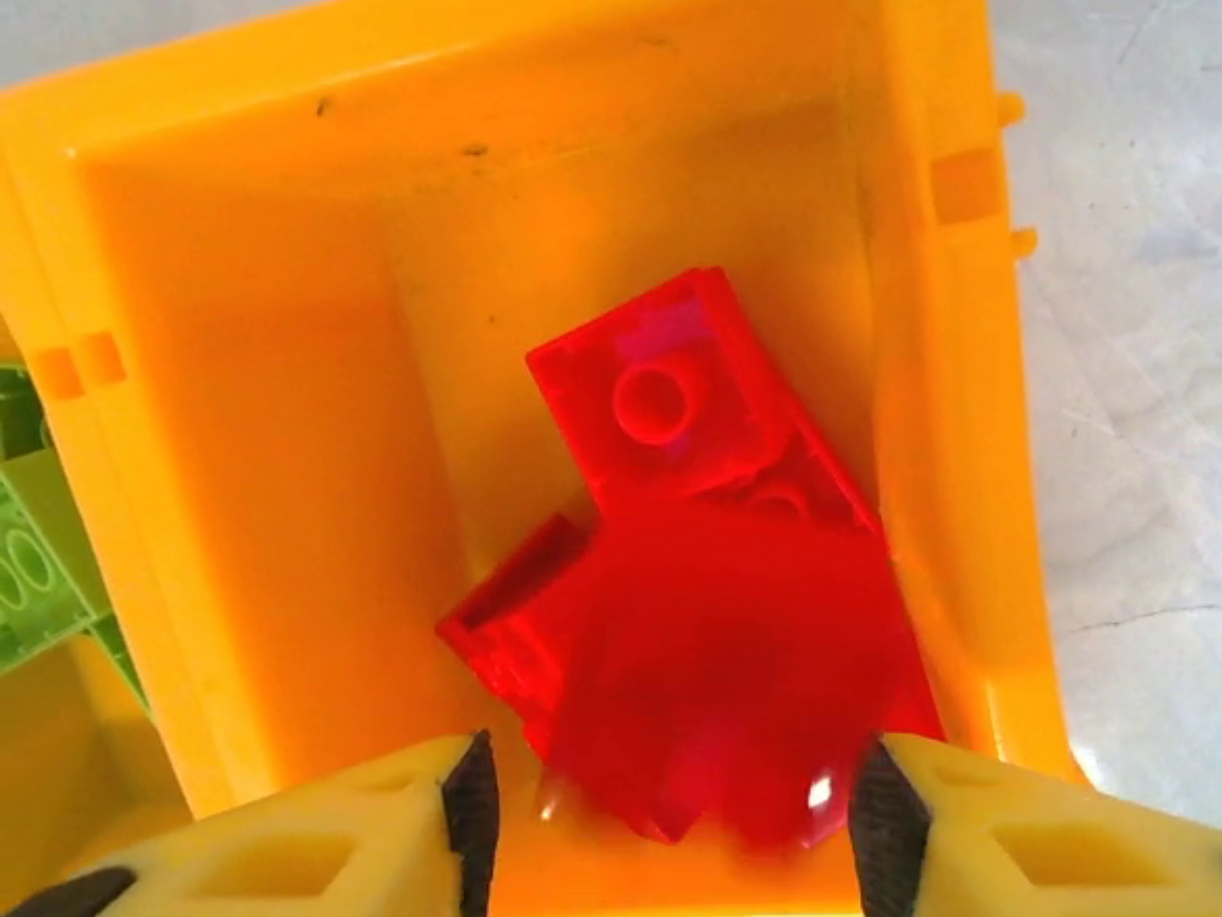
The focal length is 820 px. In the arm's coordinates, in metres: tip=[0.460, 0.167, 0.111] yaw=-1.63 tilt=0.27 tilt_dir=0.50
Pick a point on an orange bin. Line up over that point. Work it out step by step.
Orange bin: at (295, 234)
Where the gripper would land: (711, 611)
Offset right in the image ~ -0.073 m
Offset up in the image ~ 0.064 m
Image right, in the arm's axes = (cos(yaw), sin(yaw)) = (cos(-1.63), sin(-1.63)) = (-0.059, -0.998)
Image up, in the arm's axes = (-sin(yaw), cos(yaw)) = (0.998, -0.059)
Move = offset right * image right + offset up * image up = -0.073 * (-0.059, -0.998) + 0.064 * (0.998, -0.059) = (0.068, 0.069) m
New position = tip + move = (0.460, 0.167) + (0.068, 0.069) = (0.528, 0.236) m
Length of the move = sqrt(0.068**2 + 0.069**2) = 0.097 m
Lined up already (within 0.02 m)? 0.097 >= 0.02, so no
